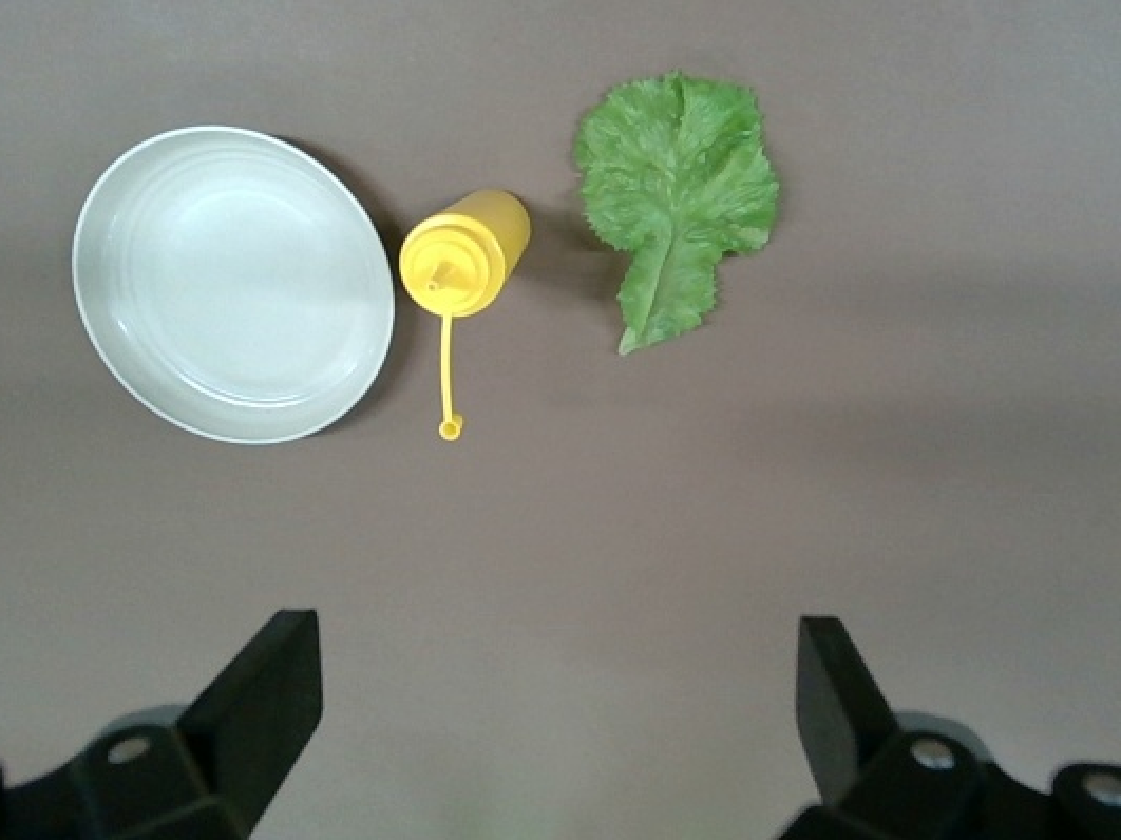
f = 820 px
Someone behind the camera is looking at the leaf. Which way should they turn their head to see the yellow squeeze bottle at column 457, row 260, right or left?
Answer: left
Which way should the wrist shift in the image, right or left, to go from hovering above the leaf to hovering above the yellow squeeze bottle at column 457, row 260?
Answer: left
